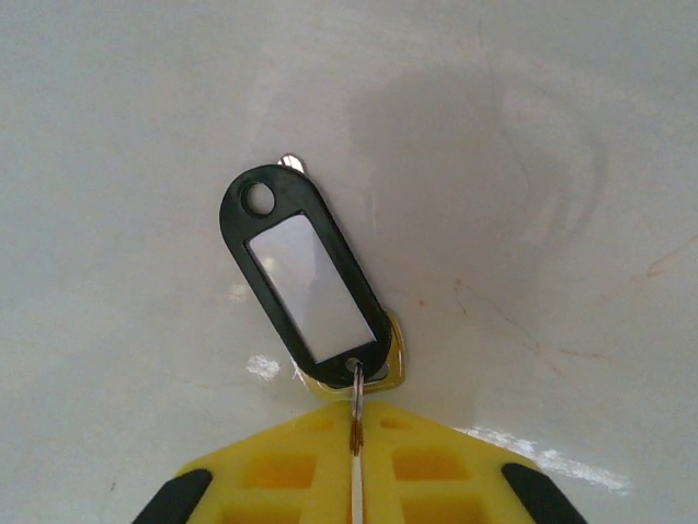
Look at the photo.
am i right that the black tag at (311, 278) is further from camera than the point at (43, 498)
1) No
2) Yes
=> 1)
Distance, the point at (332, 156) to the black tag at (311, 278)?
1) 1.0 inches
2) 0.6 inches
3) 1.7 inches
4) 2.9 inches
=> 1)
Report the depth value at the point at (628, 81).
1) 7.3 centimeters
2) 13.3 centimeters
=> 1)
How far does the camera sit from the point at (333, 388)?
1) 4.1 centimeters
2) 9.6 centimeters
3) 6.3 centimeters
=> 2)
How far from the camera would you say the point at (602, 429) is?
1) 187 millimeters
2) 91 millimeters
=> 2)
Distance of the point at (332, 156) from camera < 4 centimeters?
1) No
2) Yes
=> 1)
